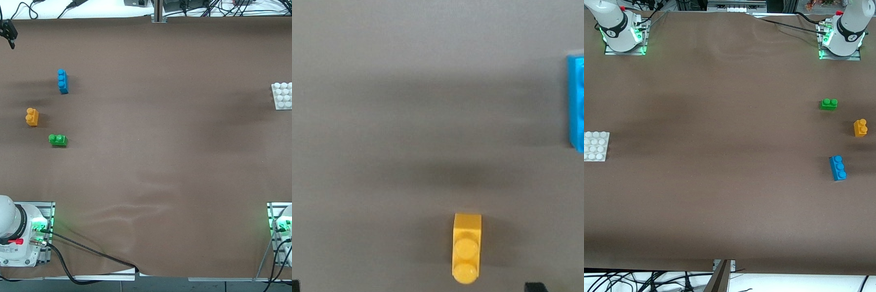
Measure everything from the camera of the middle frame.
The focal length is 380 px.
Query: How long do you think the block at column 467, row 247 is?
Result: Somewhere around 7.8 cm.
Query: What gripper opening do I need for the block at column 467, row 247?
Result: 3.0 cm or so.
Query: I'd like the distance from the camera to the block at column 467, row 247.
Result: The camera is 40.7 cm from the block at column 467, row 247.
